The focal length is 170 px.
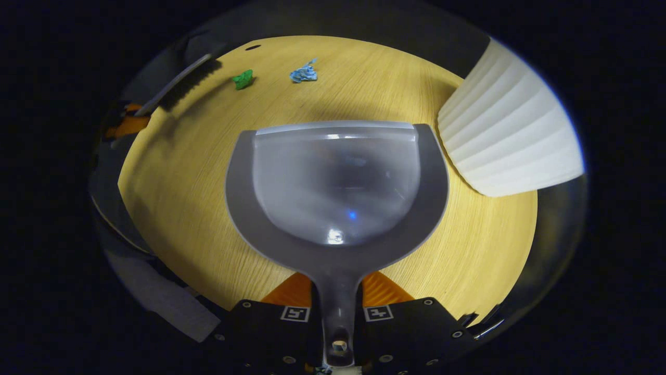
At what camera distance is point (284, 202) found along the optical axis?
172 millimetres

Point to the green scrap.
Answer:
(242, 79)

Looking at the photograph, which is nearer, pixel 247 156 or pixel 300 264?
pixel 300 264

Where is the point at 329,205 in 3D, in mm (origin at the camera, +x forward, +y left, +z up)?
(172, 5, -16)

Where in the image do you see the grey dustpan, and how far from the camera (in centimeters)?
(337, 182), 17.6 centimeters

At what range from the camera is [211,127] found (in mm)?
215

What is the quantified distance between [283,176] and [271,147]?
4.4 cm

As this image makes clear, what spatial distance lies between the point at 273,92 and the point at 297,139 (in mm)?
162

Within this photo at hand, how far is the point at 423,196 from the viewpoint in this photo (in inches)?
6.14

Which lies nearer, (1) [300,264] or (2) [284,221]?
(1) [300,264]

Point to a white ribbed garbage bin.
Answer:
(512, 143)

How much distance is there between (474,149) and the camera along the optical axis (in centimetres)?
16.3

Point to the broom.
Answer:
(179, 80)

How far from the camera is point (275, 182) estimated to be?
0.177 metres

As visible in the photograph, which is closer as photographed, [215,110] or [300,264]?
[300,264]

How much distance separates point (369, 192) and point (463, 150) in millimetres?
169

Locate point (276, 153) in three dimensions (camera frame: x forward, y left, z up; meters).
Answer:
(0.180, 0.067, 0.050)

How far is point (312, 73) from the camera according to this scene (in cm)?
22.9

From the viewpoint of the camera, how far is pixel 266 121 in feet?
0.723

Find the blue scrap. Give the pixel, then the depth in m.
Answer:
(303,74), 0.227 m

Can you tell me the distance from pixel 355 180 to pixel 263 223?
0.108 metres

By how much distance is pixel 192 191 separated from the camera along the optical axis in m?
0.187
